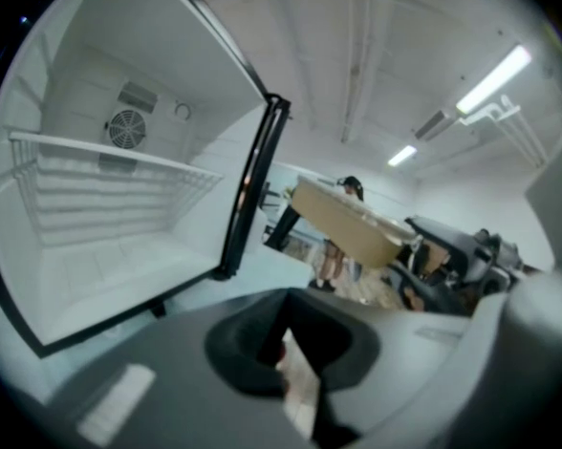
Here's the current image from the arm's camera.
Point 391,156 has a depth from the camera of 333.7 cm.
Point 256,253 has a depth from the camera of 57.3 cm.
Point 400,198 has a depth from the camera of 361.0 cm.
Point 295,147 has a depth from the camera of 419.0 cm.
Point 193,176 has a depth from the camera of 33.1 cm.
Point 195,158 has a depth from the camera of 32.4 cm.
